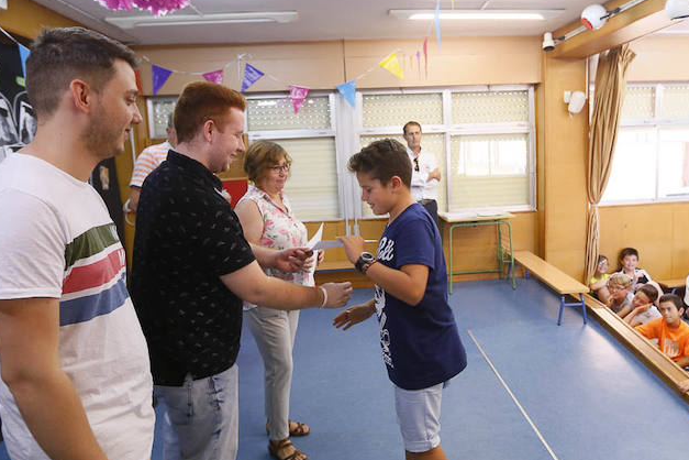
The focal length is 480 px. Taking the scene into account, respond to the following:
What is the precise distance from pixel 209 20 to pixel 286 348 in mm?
3392

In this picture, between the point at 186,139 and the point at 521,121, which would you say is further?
the point at 521,121

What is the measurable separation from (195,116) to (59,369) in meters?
0.86

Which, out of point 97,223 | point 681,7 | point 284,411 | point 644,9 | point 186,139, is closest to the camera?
point 97,223

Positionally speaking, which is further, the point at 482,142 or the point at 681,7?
the point at 482,142

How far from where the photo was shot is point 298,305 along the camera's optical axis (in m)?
1.56

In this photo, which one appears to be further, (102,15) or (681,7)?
(102,15)

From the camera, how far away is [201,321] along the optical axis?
1532 millimetres

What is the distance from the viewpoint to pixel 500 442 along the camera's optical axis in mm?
2589

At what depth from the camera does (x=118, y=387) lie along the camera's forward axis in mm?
1072

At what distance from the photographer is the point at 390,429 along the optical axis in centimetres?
283

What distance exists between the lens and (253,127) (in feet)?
19.2

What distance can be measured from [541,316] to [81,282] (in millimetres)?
4297

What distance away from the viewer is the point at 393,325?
171 centimetres

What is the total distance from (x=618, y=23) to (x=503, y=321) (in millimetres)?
2899

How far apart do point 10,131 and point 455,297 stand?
4.22m

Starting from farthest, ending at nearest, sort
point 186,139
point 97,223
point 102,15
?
point 102,15 → point 186,139 → point 97,223

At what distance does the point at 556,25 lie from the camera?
5.13m

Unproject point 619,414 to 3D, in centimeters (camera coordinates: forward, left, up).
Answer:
(279, -169, -113)

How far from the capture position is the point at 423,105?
231 inches

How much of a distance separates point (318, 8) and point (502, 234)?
348cm

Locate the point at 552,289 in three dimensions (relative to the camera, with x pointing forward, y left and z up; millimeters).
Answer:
(5244, -2371, -682)

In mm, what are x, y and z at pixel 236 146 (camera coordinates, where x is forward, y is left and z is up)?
(1638, 352, 277)
